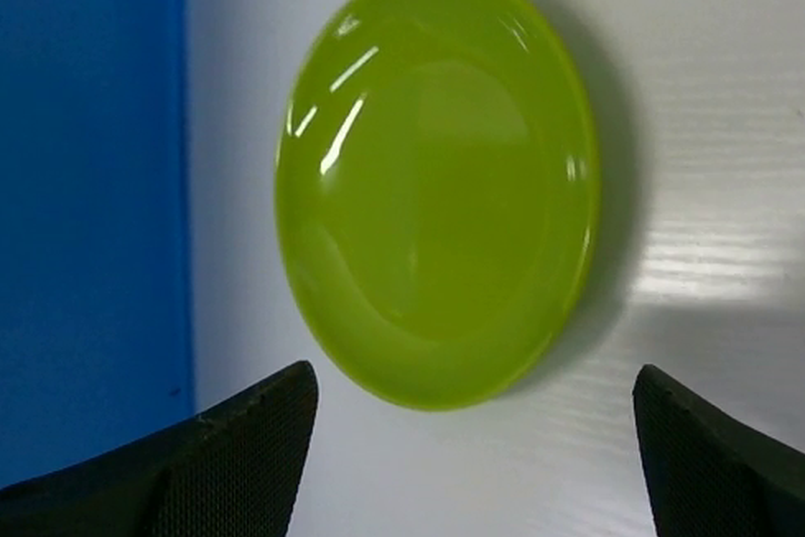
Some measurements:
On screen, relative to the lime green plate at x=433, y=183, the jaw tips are lower.
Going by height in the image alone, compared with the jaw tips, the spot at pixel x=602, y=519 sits lower.
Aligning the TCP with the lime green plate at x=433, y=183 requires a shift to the left.
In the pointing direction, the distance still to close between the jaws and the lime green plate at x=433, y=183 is 10 centimetres.
